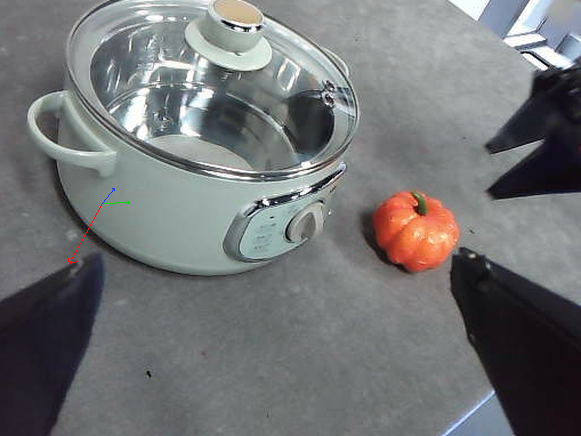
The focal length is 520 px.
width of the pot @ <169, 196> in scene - 22.3 cm.
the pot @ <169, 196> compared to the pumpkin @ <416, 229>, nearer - The pot.
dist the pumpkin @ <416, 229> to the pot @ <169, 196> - 24.9 cm.
